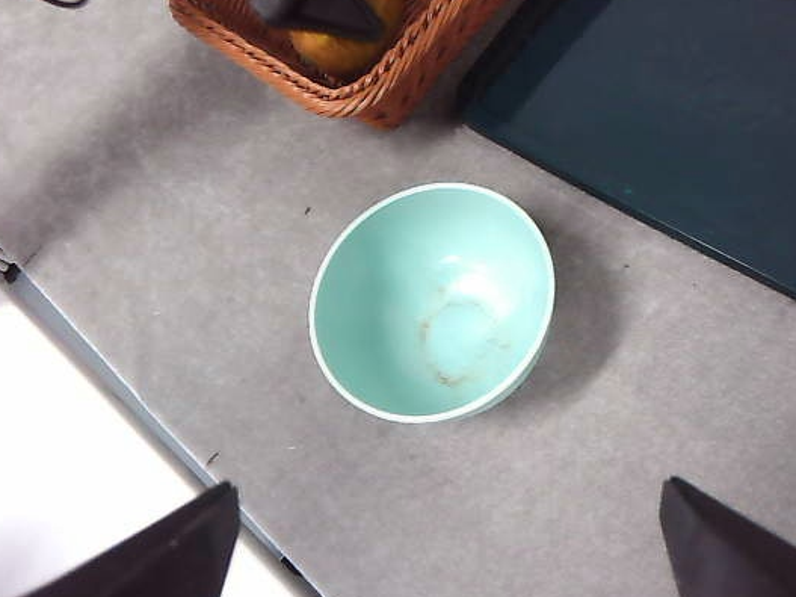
Are you pointing at the bowl at (410, 281) closely enough that the miss is under 20 mm?
No
what's the in-plane offset to the plate at (712, 130) from the tool tip's line
Tell me briefly.
Translate 137 mm right and 44 mm up.
How much further along its pointing direction must the tool tip go to reach the level of the plate at (712, 130)? Tell me briefly.
That'd be 270 mm.
